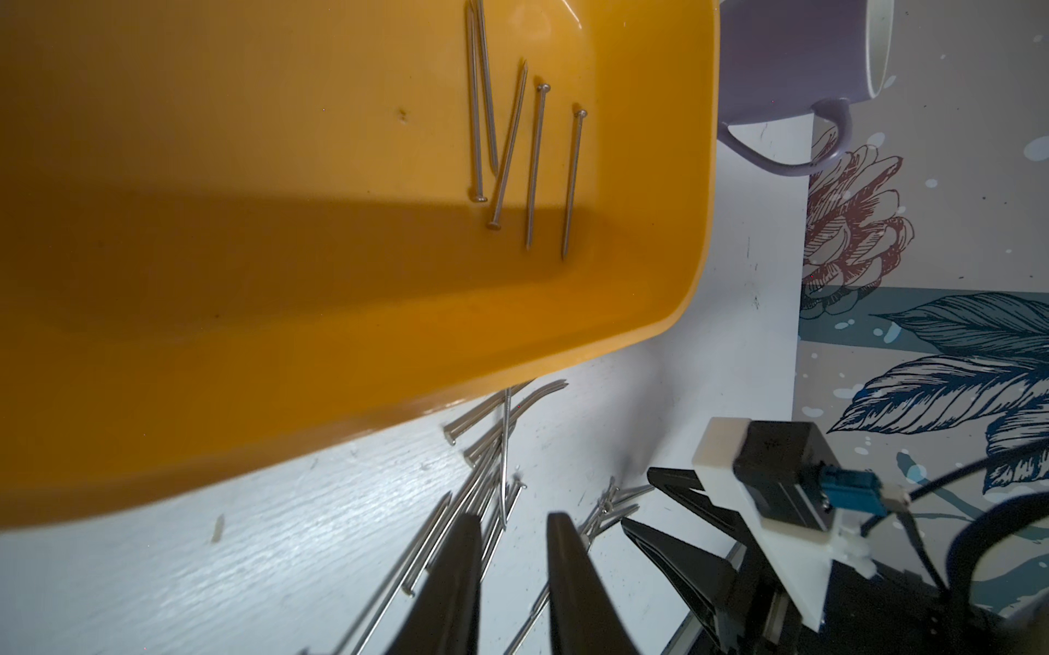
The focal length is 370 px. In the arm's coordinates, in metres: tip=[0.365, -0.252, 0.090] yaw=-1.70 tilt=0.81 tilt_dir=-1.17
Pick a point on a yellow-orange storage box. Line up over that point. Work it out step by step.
Yellow-orange storage box: at (285, 227)
Going straight down, the gripper lands at: (396, 438)
Offset right in the image ≈ -0.036 m
Offset up in the image ≈ 0.075 m
Image right, in the arm's axes = (cos(yaw), sin(yaw)) = (cos(-1.70), sin(-1.70)) = (-0.129, -0.992)
Image up, in the arm's axes = (-sin(yaw), cos(yaw)) = (0.992, -0.129)
Move = offset right × image right + offset up × image up = -0.036 × (-0.129, -0.992) + 0.075 × (0.992, -0.129) = (0.079, 0.026) m
Target = tip + move = (0.365, -0.252) + (0.079, 0.026) = (0.444, -0.226) m
Length of the move = √(0.079² + 0.026²) = 0.083 m
Lined up before moving (within 0.02 m)? 0.083 ≥ 0.02, so no
